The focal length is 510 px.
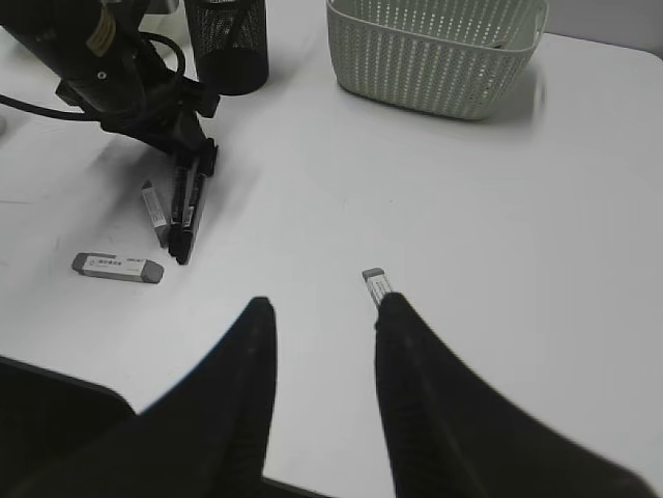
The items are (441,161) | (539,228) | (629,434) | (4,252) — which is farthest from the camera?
(441,161)

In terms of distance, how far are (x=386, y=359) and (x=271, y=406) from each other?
0.091ft

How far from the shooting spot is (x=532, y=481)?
0.056m

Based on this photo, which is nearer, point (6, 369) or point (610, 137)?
point (6, 369)

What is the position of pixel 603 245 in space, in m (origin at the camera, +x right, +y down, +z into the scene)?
(0.222, 0.013, 0.421)

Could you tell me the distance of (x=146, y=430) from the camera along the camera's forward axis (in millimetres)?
68

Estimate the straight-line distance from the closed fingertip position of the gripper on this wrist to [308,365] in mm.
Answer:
232

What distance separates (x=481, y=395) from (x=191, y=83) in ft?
1.175

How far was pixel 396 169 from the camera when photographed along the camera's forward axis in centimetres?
46.4

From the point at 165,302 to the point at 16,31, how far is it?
19.1 cm

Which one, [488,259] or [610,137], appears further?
[610,137]

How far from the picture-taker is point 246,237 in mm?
406

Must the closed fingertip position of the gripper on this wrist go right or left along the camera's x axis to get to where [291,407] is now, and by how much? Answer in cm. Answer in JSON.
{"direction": "left", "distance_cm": 2.6}

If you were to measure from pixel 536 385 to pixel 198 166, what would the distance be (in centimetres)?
31.3

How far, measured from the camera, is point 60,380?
0.330 meters

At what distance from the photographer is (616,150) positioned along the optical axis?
0.496 meters

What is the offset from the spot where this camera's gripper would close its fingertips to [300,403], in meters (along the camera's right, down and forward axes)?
(-0.020, 0.086, 0.207)

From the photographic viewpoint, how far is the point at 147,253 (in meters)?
0.391

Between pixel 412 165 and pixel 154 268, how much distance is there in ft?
0.793

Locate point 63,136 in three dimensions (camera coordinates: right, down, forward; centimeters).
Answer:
(-24.5, -8.5, 46.5)

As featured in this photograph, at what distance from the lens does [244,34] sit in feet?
1.576

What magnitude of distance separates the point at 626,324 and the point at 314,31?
44.4cm

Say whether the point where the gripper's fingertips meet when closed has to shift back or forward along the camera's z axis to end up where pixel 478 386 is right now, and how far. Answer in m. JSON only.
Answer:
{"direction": "back", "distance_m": 0.040}

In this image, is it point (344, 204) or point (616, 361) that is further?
point (344, 204)

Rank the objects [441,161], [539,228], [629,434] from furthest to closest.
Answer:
[441,161] > [539,228] > [629,434]

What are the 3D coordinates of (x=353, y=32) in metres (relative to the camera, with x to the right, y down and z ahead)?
(0.018, -0.182, 0.471)

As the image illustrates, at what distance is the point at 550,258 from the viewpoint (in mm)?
410
